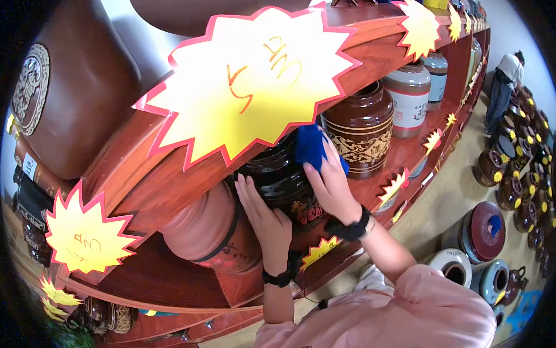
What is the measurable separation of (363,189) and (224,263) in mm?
417

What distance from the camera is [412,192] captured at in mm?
957

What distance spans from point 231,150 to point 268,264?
27.5 cm

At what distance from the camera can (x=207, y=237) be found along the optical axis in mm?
285

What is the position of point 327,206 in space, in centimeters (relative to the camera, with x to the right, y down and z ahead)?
(8.0, 5.1, 28.6)

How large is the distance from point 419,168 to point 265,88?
1.101m

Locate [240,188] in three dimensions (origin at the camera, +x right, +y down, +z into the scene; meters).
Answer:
(-0.065, 0.026, 0.320)

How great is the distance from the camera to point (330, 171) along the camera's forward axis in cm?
27.6

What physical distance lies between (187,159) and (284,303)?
360 mm

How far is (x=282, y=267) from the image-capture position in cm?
32.6

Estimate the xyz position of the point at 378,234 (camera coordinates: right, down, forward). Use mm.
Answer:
(178, 107, 283)

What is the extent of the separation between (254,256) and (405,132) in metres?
0.631

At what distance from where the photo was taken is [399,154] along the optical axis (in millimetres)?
513

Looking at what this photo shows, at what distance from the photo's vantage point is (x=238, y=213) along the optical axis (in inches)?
13.29

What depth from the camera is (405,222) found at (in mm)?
1227

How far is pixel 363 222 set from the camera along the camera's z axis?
28.9 cm

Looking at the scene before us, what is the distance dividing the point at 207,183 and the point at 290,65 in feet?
0.342

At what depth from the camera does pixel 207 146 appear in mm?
110
